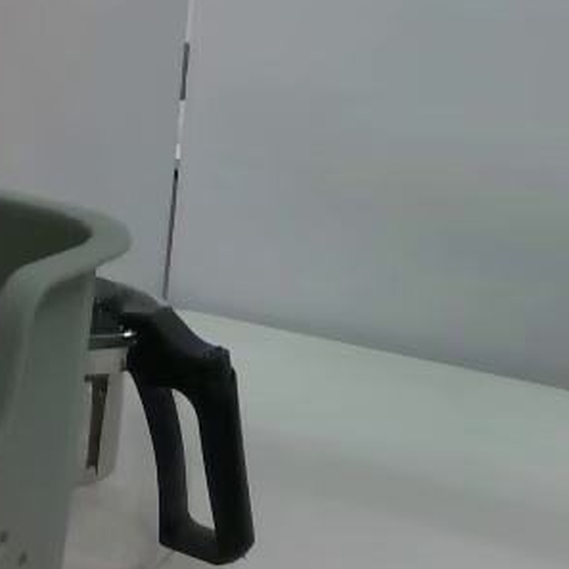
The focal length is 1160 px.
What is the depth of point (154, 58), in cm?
82.3
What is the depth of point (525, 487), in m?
0.670
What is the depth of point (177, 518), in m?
0.500
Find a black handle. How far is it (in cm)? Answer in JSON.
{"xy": [169, 357], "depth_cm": 47.5}
